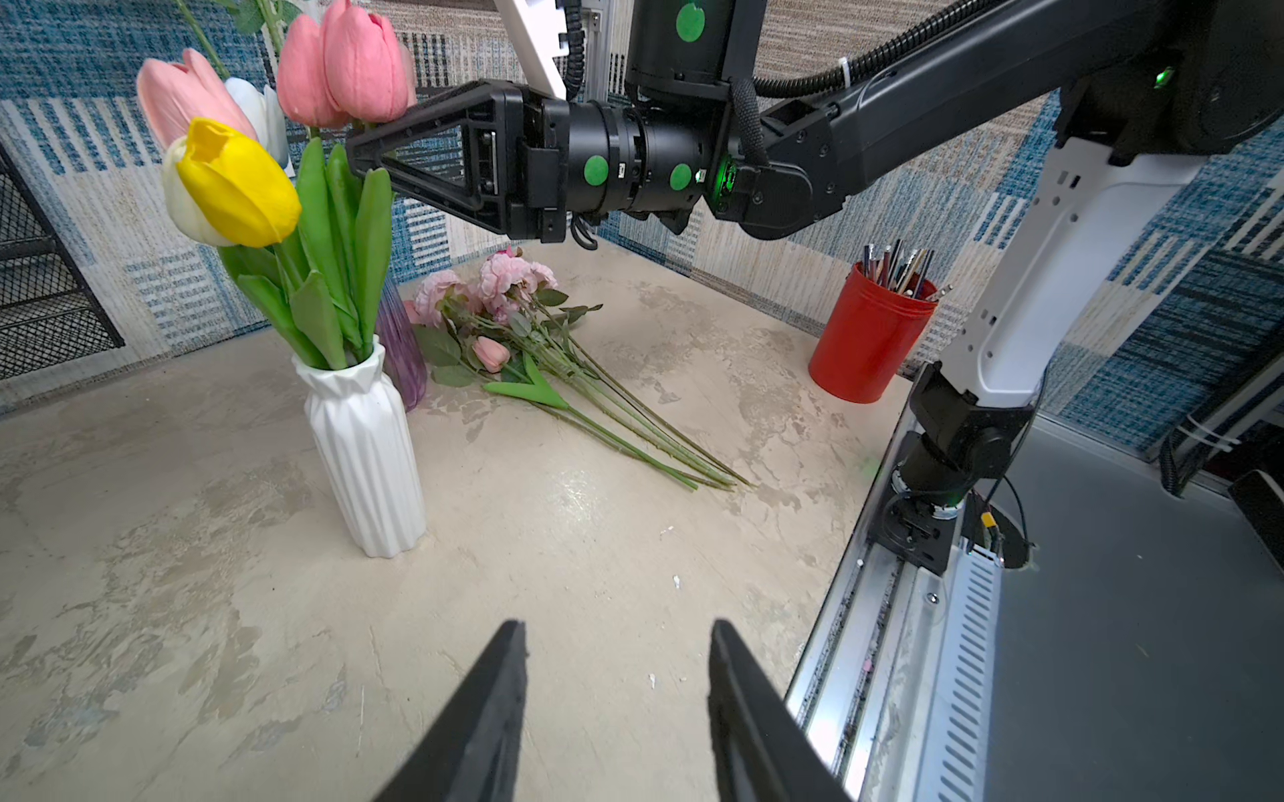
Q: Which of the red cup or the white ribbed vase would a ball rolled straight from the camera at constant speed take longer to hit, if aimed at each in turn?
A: the red cup
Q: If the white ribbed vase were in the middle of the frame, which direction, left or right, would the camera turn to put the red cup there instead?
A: right
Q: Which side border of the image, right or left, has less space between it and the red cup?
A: right
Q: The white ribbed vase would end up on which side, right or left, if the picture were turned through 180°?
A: right
